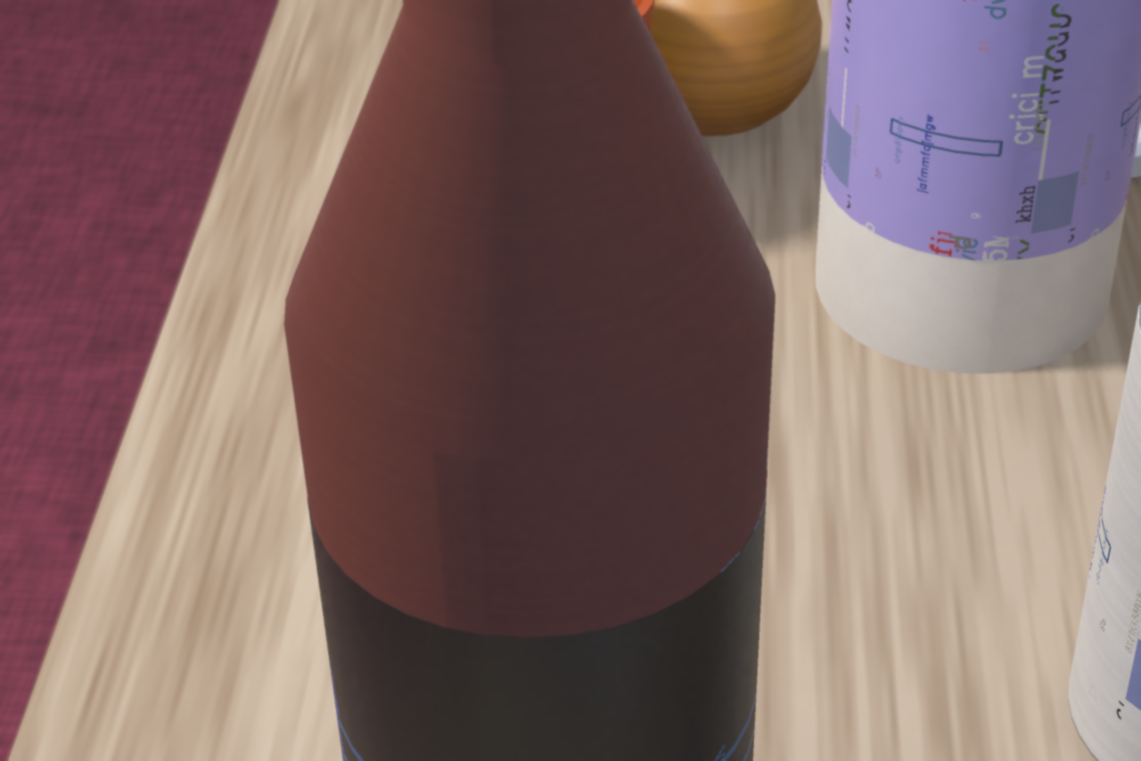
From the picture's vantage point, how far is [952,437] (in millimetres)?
581

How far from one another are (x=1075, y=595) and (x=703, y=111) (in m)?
0.217

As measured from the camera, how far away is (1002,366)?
1.973 feet

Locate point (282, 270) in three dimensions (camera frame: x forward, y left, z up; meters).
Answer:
(0.649, 0.089, 0.034)

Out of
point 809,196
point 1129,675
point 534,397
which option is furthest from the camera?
point 809,196

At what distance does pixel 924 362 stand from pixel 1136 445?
0.563 ft

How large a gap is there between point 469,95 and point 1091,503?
323mm

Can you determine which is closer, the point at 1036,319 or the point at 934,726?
the point at 934,726

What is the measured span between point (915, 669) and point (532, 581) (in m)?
0.226

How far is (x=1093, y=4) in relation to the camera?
531mm

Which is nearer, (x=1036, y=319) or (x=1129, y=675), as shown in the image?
(x=1129, y=675)

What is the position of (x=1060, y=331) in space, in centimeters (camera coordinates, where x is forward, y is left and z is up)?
(60.0, -14.0, 1.4)

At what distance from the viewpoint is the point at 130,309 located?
167.3 centimetres

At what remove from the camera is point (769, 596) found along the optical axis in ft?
1.754

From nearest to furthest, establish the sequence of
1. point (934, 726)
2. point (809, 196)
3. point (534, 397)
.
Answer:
point (534, 397) < point (934, 726) < point (809, 196)

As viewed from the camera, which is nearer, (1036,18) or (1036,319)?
(1036,18)

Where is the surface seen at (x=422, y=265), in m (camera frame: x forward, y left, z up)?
(0.292, 0.020, 0.016)

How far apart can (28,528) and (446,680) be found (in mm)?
1205

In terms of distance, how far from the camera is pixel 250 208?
0.676 m

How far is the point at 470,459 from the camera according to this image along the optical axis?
29.7cm

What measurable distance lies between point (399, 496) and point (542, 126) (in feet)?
0.198

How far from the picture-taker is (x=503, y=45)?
0.916 feet

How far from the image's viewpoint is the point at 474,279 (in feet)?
0.949
